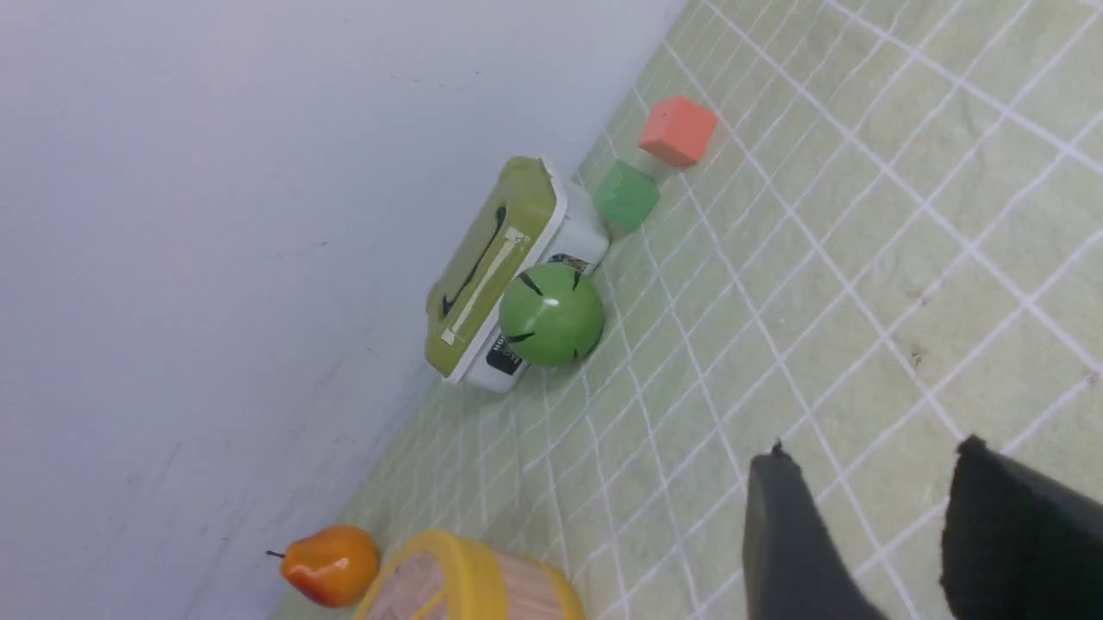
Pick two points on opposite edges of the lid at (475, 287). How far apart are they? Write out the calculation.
Physical span ≈ 19.5 cm
Opposite edges: (431, 363), (548, 167)
Span in the image = √((548 - 431)² + (363 - 167)²) = 228 px
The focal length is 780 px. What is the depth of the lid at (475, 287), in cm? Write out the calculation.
Distance from the camera = focal length · physical span / span in the image = 780 · 19.5 / 228 = 66.7 cm
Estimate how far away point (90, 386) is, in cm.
87.2
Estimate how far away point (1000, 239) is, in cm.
30.2
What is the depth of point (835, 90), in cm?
44.4
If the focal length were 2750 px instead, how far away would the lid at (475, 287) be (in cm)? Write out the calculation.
Distance from the camera = focal length · physical span / span in the image = 2750 · 19.5 / 228 = 235.2 cm
